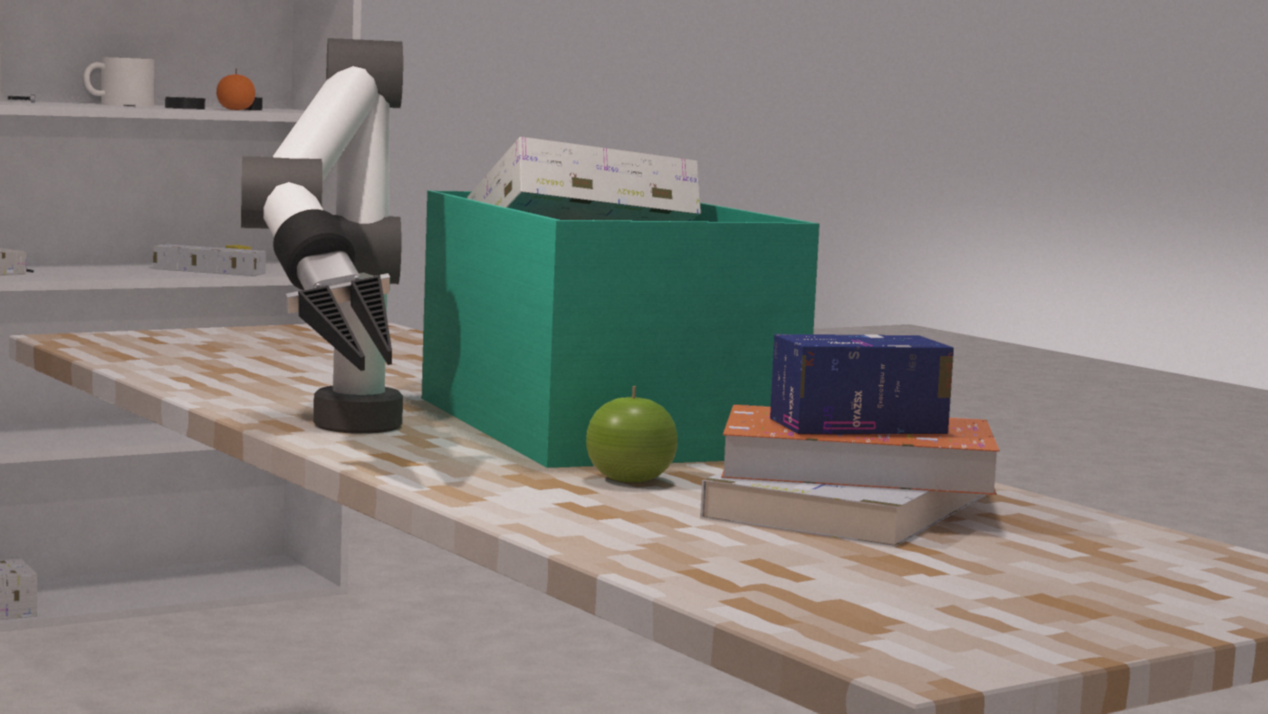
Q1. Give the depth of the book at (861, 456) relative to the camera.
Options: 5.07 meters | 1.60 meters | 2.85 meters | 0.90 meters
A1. 1.60 meters

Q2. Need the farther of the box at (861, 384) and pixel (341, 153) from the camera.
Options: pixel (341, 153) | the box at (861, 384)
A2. pixel (341, 153)

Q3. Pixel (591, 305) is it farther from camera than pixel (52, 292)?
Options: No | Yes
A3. No

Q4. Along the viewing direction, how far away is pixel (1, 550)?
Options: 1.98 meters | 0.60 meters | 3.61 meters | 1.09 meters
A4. 3.61 meters

